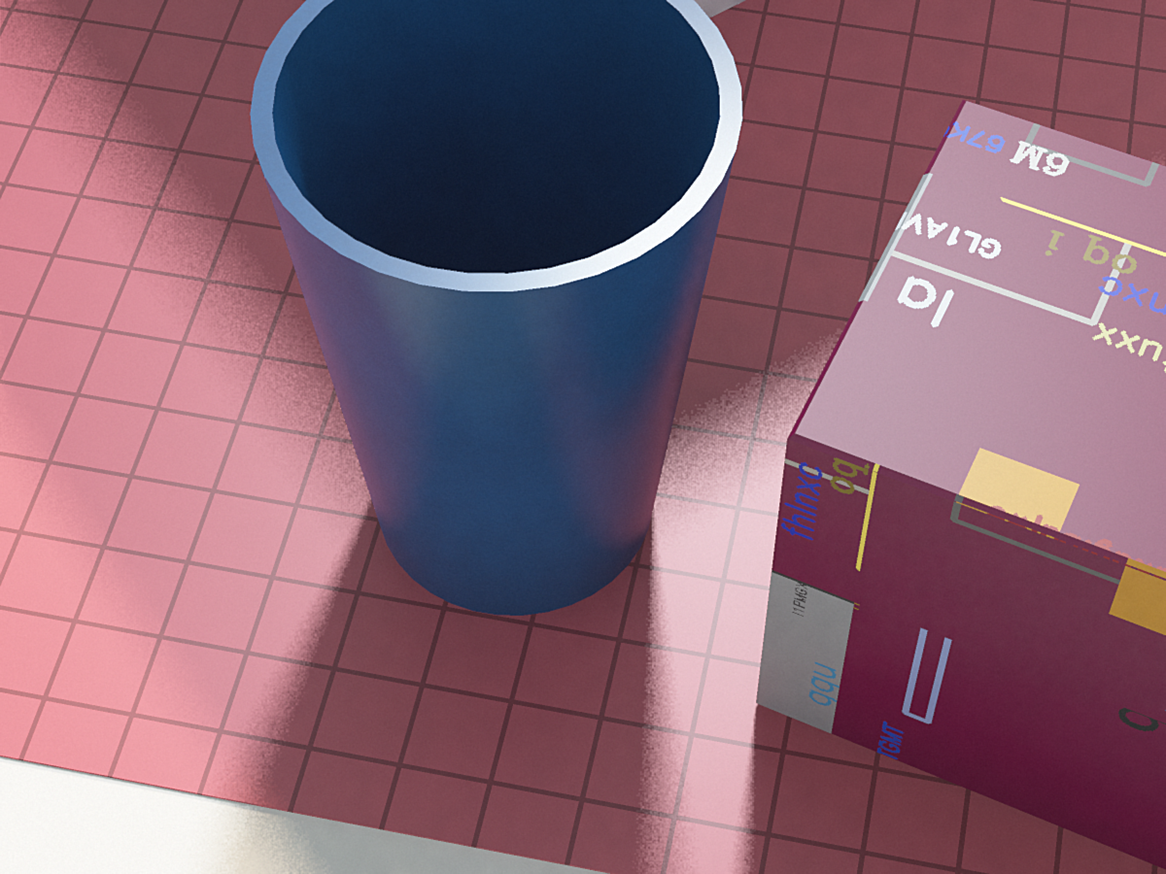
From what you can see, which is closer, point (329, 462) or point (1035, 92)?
point (329, 462)

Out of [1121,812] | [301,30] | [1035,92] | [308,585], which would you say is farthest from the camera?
[1035,92]

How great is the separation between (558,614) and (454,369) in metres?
0.079

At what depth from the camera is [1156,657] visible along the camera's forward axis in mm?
319

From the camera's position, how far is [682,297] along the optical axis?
0.328 metres

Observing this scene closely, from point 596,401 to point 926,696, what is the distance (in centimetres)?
7.0

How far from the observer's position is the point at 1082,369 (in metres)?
0.324

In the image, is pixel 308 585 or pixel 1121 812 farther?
pixel 308 585

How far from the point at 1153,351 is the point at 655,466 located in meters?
0.084

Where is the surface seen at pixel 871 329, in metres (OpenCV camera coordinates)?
(0.040, -0.015, 0.328)

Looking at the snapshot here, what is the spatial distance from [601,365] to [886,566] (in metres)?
0.050

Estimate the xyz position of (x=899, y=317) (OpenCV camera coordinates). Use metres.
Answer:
(0.044, -0.017, 0.329)

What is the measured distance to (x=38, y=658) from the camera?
38.4 centimetres

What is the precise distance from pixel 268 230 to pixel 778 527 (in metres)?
0.143

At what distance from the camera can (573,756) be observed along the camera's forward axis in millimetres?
374

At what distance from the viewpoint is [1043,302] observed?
1.085 feet

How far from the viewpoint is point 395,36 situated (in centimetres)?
34.7

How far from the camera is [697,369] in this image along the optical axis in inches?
16.48

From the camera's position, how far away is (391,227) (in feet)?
1.219

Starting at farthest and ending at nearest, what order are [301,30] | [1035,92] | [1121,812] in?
[1035,92] → [1121,812] → [301,30]

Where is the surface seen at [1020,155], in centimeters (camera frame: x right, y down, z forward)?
(6.5, -4.2, 34.7)

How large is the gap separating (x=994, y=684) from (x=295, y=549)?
0.403 feet
